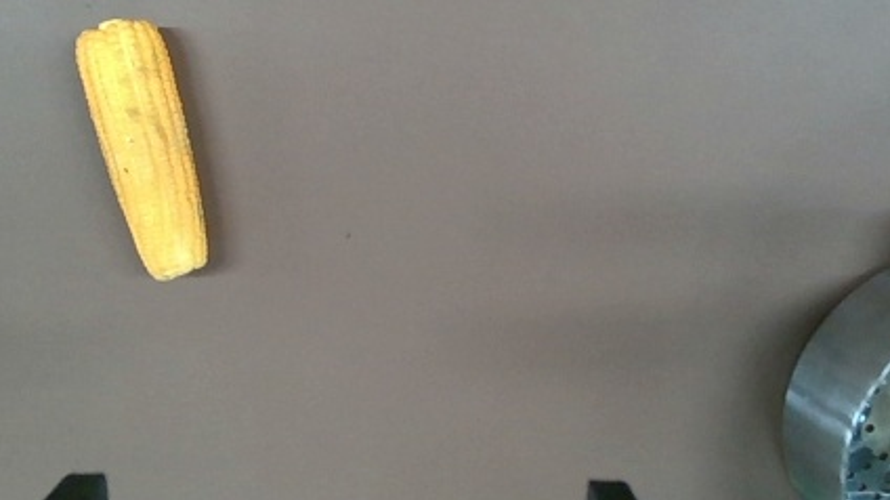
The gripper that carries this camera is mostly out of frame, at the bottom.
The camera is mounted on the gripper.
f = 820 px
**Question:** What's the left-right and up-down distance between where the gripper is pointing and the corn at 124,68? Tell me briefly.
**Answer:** Correction is 14.7 cm left and 10.1 cm up.

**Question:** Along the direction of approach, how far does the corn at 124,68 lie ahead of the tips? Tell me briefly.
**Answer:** 31.0 cm more.

